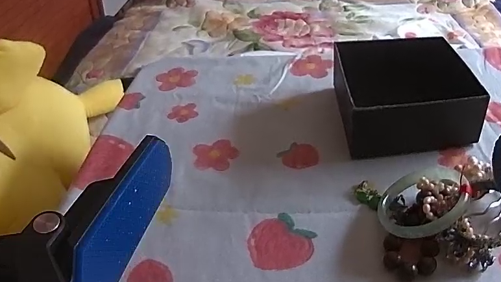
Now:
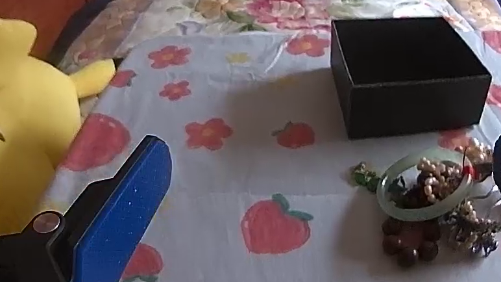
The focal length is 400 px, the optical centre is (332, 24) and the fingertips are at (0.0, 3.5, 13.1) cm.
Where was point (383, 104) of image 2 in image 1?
[385, 124]
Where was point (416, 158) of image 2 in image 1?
[416, 177]
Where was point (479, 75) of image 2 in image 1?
[478, 96]
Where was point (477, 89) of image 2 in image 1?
[475, 108]
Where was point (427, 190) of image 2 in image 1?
[425, 208]
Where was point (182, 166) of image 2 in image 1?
[190, 185]
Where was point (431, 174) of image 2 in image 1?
[429, 193]
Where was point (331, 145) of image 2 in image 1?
[334, 165]
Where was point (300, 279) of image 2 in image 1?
out of view
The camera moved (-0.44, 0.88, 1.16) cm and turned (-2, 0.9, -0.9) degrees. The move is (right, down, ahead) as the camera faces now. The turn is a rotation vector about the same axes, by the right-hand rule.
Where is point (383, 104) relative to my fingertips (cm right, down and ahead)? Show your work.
Match in image 1: (385, 124)
Lens distortion: small
With the camera's turn undone = (385, 124) rotated by (2, -0.9, 0.9) degrees = (377, 110)
Disparity in x = 377 - 383 = -6 px, too small to triangulate
Depth by eye ≈ 32.1 cm
Right of the camera = (x - centre x) · depth / focal length = (383 - 332) · 32.1 / 400 = 4.1 cm
Down from the camera = (y - centre y) · depth / focal length = (104 - 24) · 32.1 / 400 = 6.4 cm
Offset = (right, down, depth) - fingertips = (4.1, 6.4, 32.1) - (0.0, 3.5, 13.1) = (4.1, 2.9, 19.0) cm
Would closing now pinch that exact spot? no
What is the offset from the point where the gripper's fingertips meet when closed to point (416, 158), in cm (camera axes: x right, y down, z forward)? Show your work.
Match in image 1: (416, 177)
Lens distortion: too large to triangulate
Depth by eye ≈ 30.4 cm
Right of the camera ≈ 6.8 cm
Down from the camera ≈ 10.7 cm
Offset = (right, down, depth) - fingertips = (6.8, 10.7, 30.4) - (0.0, 3.5, 13.1) = (6.8, 7.2, 17.3) cm
Would closing now pinch that exact spot? no
